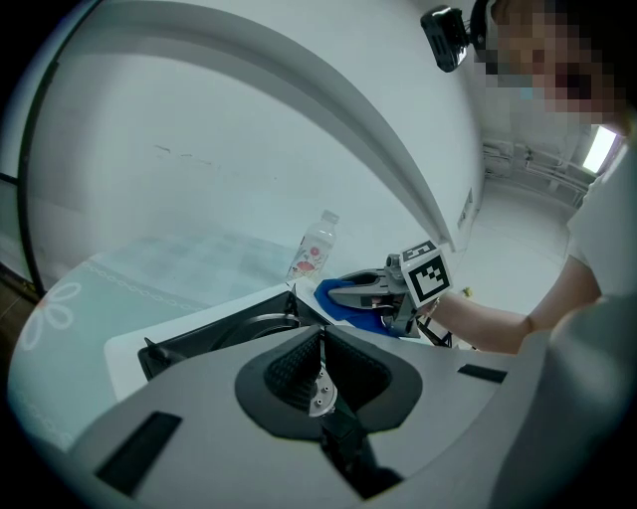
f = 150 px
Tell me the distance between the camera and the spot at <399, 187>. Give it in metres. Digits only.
0.916
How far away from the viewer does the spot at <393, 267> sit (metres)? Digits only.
0.239
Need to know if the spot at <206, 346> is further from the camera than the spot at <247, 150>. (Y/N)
N
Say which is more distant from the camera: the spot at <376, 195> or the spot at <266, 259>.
spot at <376, 195>
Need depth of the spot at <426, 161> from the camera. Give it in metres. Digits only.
0.718
